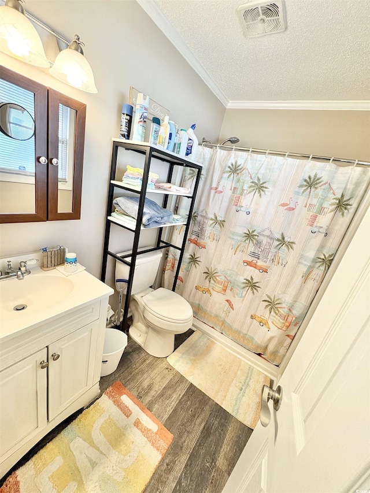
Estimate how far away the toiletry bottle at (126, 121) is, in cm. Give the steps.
Opposite edges: (128, 103), (124, 139)
Actual size ≈ 21.7 cm
Apparent size = sqrt((128 - 124)^2 + (139 - 103)^2) = 36 px
Focal length ≈ 200 px
Distance from the camera = focal length * actual size / apparent size = 200 * 21.7 / 36 = 120.6 cm
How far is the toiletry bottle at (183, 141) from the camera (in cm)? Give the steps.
Opposite edges: (183, 129), (183, 157)
Actual size ≈ 20.6 cm
Apparent size = 157 - 129 = 28 px
Distance from the camera = focal length * actual size / apparent size = 200 * 20.6 / 28 = 147.1 cm
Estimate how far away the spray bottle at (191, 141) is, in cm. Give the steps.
Opposite edges: (194, 123), (192, 159)
Actual size ≈ 28.7 cm
Apparent size = sqrt((194 - 192)^2 + (159 - 123)^2) = 36 px
Distance from the camera = focal length * actual size / apparent size = 200 * 28.7 / 36 = 159.4 cm
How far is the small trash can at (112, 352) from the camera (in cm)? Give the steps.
Opposite edges: (113, 328), (108, 375)
Actual size ≈ 34.2 cm
Apparent size = sqrt((113 - 108)^2 + (375 - 328)^2) = 47 px
Distance from the camera = focal length * actual size / apparent size = 200 * 34.2 / 47 = 145.5 cm
